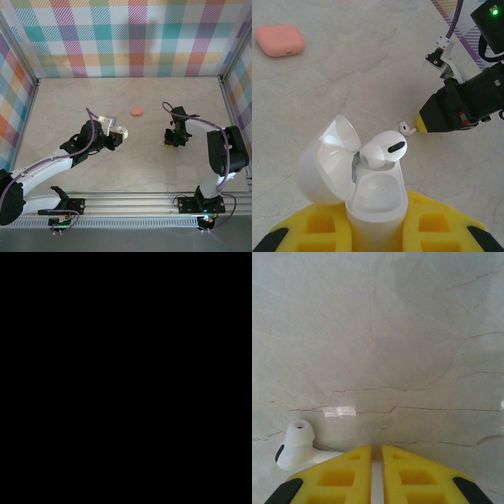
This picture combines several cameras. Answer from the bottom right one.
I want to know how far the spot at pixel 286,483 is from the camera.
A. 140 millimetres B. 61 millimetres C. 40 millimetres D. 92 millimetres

B

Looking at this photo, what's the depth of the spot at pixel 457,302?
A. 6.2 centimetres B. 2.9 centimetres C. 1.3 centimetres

A

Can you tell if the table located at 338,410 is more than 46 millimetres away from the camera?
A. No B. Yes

B

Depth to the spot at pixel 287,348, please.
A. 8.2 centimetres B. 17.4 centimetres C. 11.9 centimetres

A

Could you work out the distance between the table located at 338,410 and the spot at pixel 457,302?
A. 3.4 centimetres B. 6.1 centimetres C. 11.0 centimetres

B

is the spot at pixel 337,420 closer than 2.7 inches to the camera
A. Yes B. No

B

